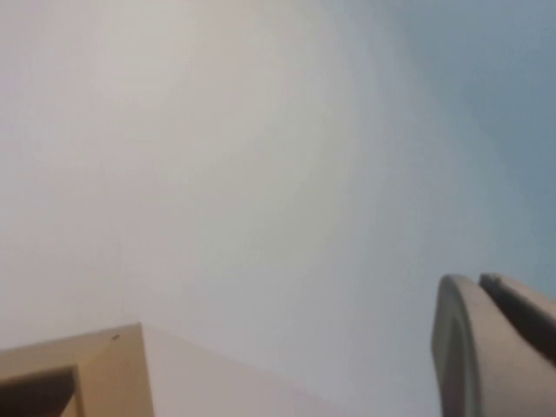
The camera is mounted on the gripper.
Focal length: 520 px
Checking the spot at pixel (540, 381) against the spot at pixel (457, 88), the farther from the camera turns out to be the spot at pixel (457, 88).
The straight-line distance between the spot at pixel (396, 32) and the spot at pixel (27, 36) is 44.4 cm.
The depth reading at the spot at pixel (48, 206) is 61.2 cm.
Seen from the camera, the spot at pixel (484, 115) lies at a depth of 68.3 cm.
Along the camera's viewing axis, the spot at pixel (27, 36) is 61.0 cm out.
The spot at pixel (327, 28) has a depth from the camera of 65.8 cm.
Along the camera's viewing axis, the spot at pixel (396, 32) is 66.9 cm out.
